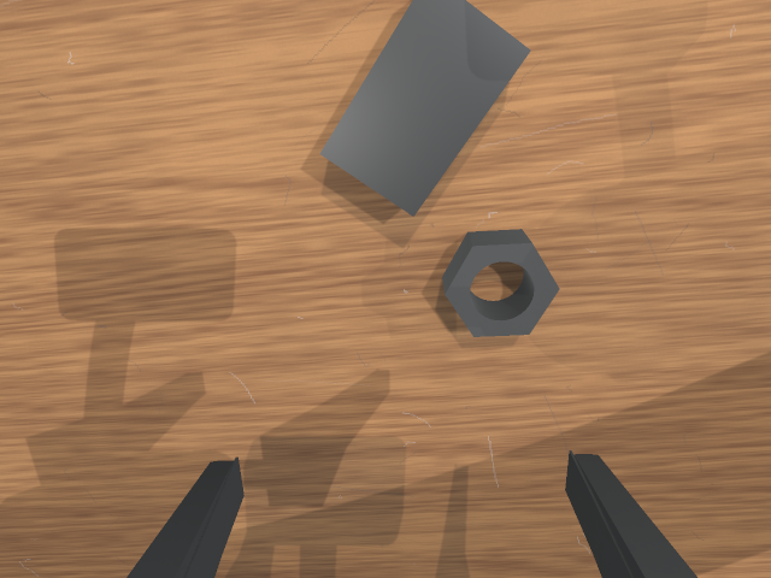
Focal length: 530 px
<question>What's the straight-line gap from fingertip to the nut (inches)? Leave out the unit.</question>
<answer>4.4</answer>
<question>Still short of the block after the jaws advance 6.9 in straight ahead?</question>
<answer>No</answer>
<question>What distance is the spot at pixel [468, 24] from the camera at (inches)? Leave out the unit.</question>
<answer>6.6</answer>
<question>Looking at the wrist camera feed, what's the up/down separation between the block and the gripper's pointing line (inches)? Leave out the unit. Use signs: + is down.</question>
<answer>-3.2</answer>
